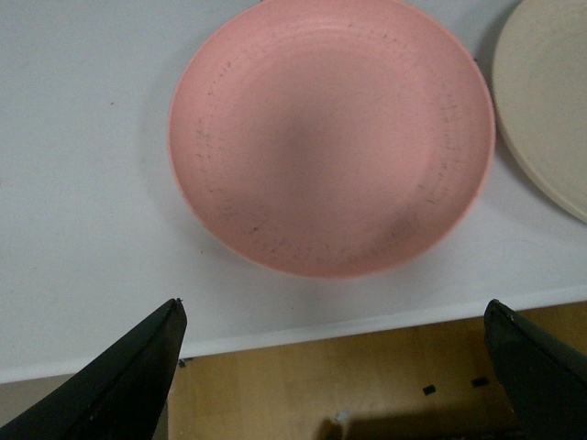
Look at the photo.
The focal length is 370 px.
The straight-line distance between the gripper tips and the pink plate at <330, 133> is 197 mm.
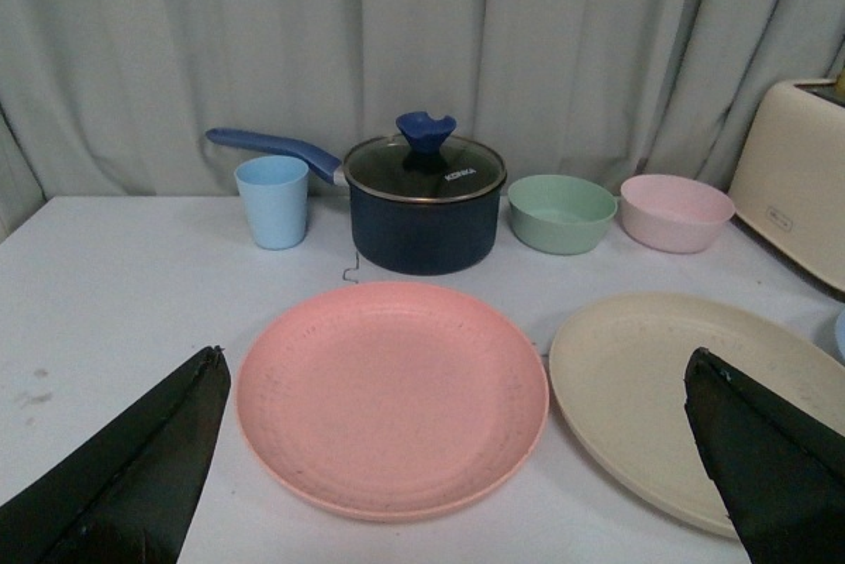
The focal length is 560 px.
The straight-line distance between the gripper tips and the pink plate at <392, 396> is 349 mm.
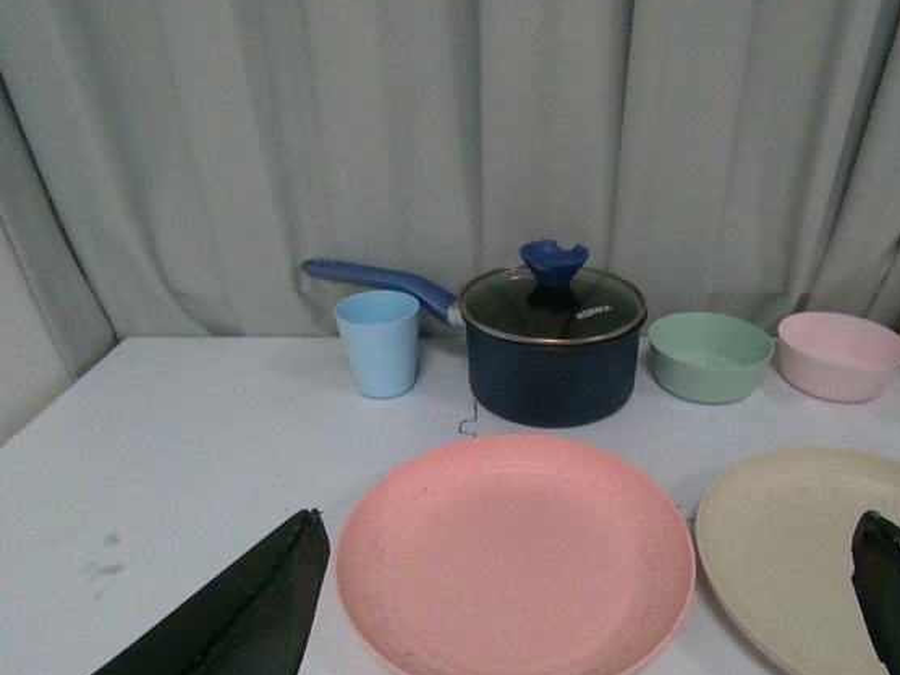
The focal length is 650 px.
The straight-line distance between the gripper tips and the beige plate at <826, 549> is 403 mm.
